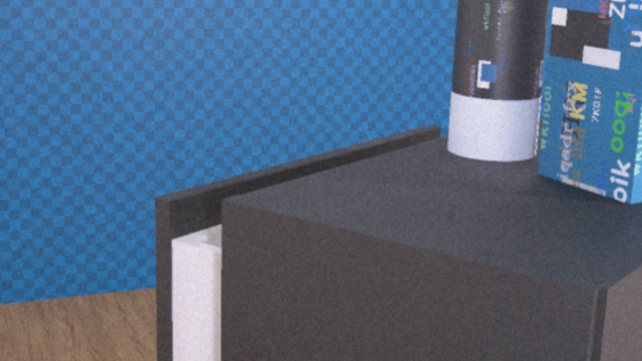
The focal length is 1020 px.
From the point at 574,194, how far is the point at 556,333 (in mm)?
162

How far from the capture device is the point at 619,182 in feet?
1.885

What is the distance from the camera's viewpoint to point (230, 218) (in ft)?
1.810

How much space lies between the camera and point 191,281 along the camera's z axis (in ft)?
2.006

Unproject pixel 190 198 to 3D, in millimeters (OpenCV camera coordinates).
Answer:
(-79, 11, 622)

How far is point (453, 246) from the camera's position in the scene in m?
0.484

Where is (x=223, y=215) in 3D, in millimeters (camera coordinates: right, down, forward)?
(-53, 19, 554)

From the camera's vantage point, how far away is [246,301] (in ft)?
1.823

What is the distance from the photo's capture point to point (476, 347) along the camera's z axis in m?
0.472

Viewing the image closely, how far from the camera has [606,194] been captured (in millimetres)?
585

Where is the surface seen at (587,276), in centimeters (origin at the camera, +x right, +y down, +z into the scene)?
(11.9, 4.3, 45.0)

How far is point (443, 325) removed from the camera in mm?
481

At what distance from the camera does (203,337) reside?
2.016 ft
